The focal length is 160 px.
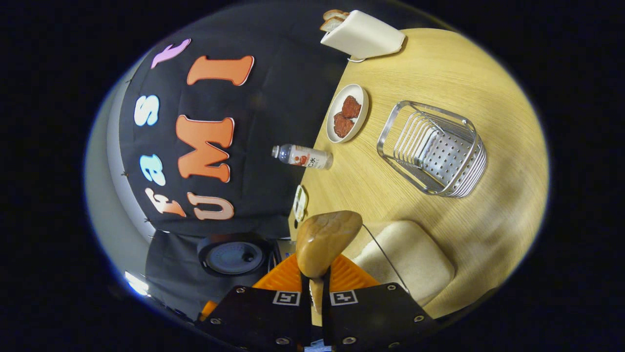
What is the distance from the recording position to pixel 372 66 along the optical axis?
12.42 inches

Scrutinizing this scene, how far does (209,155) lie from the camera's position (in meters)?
0.631

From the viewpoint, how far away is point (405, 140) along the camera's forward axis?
0.232 meters

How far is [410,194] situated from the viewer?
21.2cm

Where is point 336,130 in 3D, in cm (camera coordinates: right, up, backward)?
(7.0, 17.2, -47.4)

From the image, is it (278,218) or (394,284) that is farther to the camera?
(278,218)

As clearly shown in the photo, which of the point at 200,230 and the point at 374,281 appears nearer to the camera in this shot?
the point at 374,281

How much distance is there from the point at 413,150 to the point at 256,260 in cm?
55.1

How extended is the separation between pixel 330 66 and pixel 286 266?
74.5 centimetres

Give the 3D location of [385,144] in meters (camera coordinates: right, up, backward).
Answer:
(0.142, 0.076, -0.281)

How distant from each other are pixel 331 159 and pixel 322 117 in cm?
29.0

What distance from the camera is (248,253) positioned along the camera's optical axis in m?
0.417

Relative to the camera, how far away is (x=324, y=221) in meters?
0.090

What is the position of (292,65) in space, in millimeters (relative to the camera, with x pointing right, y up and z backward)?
(-90, 528, -480)

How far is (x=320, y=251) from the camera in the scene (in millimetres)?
83

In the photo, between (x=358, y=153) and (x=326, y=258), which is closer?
(x=326, y=258)

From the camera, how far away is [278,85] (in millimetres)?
531

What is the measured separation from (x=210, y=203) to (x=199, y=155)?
337 millimetres

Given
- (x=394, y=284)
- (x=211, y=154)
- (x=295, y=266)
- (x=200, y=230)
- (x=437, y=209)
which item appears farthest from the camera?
(x=200, y=230)

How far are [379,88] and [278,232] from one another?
105.9 centimetres

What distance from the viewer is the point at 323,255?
8.4 centimetres

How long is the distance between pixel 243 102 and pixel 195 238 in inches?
40.35

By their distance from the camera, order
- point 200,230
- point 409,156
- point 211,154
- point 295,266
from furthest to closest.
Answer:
point 200,230 → point 211,154 → point 409,156 → point 295,266
